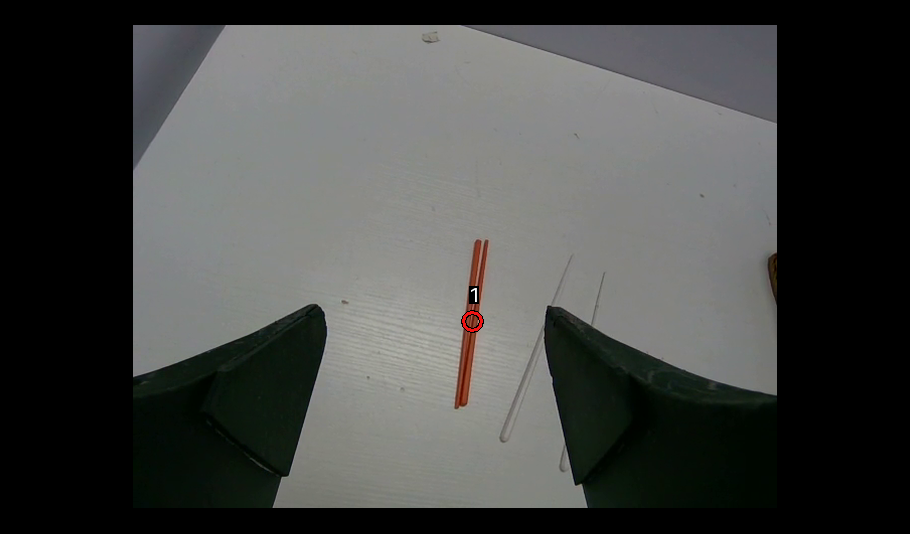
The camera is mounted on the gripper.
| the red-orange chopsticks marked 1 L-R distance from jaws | 3 centimeters to the right |
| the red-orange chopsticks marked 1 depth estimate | 42 centimeters |
